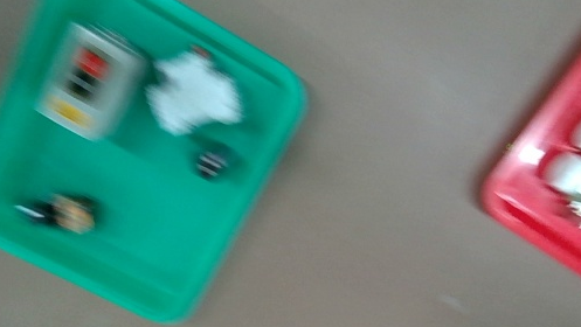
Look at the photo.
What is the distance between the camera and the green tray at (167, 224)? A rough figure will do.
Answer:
Roughly 53 centimetres
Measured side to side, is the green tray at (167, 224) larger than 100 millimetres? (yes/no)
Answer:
Yes
